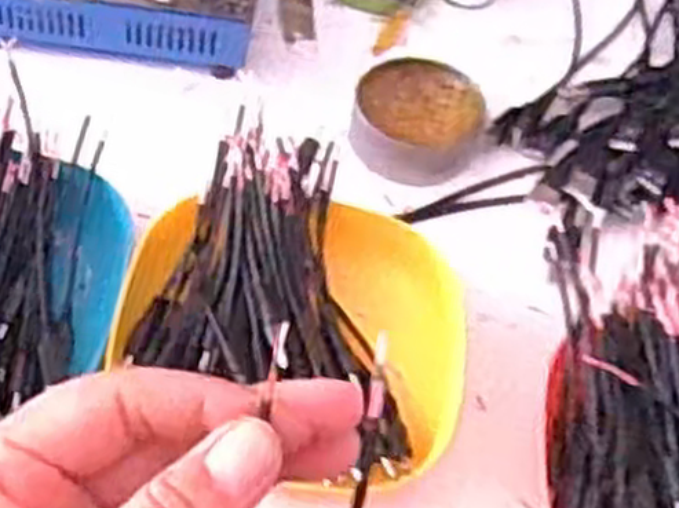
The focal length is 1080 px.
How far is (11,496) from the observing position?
0.237 metres

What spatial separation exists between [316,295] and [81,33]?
201mm

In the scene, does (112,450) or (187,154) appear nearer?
(112,450)

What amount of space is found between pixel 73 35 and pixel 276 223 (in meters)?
0.174

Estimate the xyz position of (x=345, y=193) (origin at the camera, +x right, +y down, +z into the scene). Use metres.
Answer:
(0.002, -0.029, 0.526)

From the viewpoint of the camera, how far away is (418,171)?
54.2 cm

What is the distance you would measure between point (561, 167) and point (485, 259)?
6.8 cm

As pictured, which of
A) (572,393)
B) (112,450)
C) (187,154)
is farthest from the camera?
(187,154)

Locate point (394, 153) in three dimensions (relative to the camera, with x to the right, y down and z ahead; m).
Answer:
(0.026, -0.050, 0.542)

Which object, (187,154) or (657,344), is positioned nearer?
(657,344)

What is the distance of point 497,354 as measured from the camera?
48.0cm

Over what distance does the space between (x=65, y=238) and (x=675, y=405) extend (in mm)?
254

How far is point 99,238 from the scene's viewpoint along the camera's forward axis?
1.564 ft

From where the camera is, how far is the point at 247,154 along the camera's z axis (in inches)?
18.82

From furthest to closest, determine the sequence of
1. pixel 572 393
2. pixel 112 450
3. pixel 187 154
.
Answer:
1. pixel 187 154
2. pixel 572 393
3. pixel 112 450

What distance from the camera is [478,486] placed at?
0.455 meters

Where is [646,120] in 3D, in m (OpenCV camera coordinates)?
(0.149, -0.067, 0.564)

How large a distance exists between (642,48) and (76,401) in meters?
0.447

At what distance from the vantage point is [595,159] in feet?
1.802

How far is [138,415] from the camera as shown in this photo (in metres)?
0.251

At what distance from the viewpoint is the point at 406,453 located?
427mm

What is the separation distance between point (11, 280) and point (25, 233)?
0.025m
